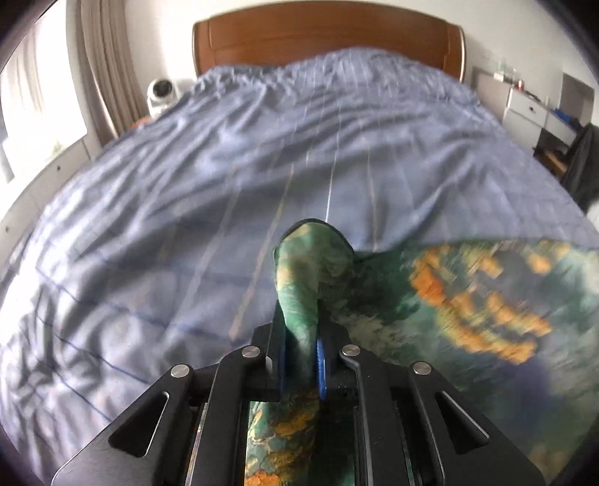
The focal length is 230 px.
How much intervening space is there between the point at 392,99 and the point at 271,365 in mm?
907

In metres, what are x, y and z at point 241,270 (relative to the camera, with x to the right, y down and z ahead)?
(-0.045, 0.018, 0.178)

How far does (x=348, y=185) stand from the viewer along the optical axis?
25.0 cm

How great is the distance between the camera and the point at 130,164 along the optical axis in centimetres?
36.9

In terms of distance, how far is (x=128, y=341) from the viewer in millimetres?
135

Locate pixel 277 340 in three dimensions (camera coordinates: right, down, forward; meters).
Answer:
(-0.007, 0.035, 0.081)

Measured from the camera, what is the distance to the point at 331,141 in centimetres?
34.6

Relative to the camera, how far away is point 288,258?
117mm

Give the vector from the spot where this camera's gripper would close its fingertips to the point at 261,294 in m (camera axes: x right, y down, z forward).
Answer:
(-0.026, -0.001, 0.033)

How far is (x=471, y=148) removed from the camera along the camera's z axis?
37.1 centimetres

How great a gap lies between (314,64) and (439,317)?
4.062 ft

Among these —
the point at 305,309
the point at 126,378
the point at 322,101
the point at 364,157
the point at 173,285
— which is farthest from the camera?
the point at 322,101

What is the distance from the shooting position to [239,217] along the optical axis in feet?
0.69

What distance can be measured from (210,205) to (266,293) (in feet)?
0.35

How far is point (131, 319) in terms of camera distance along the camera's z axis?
0.15 m

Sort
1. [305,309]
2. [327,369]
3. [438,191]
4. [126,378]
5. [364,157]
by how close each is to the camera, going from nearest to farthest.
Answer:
1. [327,369]
2. [305,309]
3. [126,378]
4. [438,191]
5. [364,157]

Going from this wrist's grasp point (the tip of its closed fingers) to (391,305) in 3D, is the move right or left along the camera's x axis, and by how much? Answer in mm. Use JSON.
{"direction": "right", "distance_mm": 57}

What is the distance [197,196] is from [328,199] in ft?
0.48

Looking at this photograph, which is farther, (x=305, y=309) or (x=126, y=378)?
(x=126, y=378)

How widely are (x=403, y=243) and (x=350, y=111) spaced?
0.47 metres

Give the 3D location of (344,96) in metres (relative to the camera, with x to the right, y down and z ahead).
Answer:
(0.164, -0.536, 0.676)

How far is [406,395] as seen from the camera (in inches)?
2.24

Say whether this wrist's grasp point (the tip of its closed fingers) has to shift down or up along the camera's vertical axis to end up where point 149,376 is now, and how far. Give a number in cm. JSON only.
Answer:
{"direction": "down", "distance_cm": 5.7}

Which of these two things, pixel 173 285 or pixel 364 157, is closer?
pixel 173 285

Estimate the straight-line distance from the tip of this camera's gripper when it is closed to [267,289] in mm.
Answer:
42

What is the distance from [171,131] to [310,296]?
0.62 m

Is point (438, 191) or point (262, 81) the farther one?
point (262, 81)
